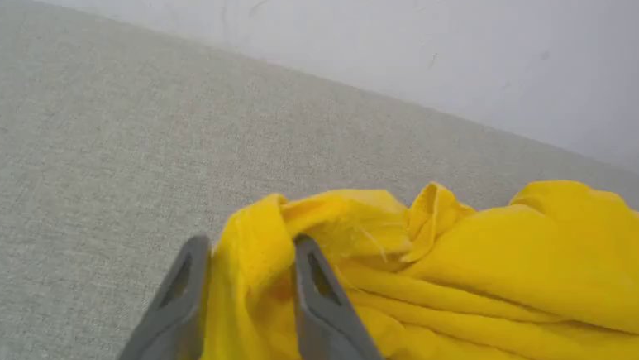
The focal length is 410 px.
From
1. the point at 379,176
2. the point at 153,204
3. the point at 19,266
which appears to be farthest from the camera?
the point at 379,176

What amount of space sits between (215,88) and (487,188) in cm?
21.1

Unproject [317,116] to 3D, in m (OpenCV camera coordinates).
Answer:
(-0.003, -0.048, 0.315)

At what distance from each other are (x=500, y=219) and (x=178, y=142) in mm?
176

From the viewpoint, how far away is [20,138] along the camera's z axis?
203 mm

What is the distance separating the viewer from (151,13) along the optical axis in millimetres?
490

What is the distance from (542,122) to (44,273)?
0.627 metres

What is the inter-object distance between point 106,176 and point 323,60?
38.7cm

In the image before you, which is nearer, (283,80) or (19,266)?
(19,266)

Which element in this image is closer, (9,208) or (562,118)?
(9,208)

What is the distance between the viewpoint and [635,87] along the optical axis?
0.567 m

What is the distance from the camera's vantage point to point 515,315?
17.1cm

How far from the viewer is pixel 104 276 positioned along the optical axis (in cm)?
16.2

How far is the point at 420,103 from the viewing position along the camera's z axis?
0.581m

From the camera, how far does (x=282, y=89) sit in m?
0.334

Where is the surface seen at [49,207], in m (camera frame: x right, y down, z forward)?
(-0.128, 0.013, 0.178)

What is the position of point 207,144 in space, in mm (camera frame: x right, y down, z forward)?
(-69, -22, 245)

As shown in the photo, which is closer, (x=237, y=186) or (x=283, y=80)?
(x=237, y=186)

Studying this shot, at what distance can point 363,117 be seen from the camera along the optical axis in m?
0.339

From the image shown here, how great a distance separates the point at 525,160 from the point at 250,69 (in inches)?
9.78

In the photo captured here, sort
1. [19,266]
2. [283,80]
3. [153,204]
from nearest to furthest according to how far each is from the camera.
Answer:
[19,266] → [153,204] → [283,80]

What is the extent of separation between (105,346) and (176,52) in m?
0.256

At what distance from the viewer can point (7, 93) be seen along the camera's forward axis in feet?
0.743
